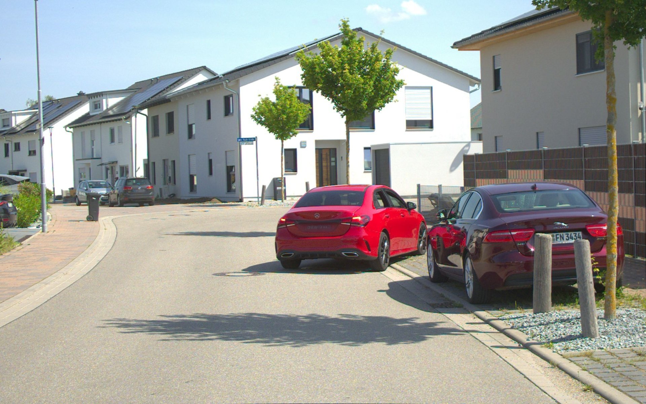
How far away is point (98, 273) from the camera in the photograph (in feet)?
60.7

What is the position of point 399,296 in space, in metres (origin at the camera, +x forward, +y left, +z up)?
(15.18, -1.03, -1.29)

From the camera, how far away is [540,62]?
36.5 meters

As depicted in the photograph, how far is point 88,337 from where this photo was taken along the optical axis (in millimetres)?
11261

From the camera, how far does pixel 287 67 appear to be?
57165 millimetres

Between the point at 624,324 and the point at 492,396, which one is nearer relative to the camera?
the point at 492,396

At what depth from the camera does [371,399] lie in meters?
8.12

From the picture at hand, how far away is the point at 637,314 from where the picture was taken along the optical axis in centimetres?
1178

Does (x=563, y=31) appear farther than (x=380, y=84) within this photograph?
Yes

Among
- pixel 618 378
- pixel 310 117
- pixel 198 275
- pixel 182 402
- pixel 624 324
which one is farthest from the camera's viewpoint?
pixel 310 117

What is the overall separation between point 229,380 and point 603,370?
2.91 meters

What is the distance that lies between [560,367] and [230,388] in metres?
2.72

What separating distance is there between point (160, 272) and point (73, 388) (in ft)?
33.4

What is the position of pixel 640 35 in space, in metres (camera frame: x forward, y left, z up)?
(11.09, -3.07, 1.55)

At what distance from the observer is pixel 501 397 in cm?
821

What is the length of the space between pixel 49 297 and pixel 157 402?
24.9ft

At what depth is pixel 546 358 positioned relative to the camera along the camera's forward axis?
9978mm

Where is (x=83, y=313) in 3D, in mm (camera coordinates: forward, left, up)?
(13356, 2751, -1330)

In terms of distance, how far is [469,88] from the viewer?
60885mm

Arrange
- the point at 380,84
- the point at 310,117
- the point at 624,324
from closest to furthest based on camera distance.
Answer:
the point at 624,324, the point at 380,84, the point at 310,117

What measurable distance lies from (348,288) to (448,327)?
171 inches

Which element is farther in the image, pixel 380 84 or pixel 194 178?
pixel 194 178

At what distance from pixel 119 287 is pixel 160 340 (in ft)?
17.8
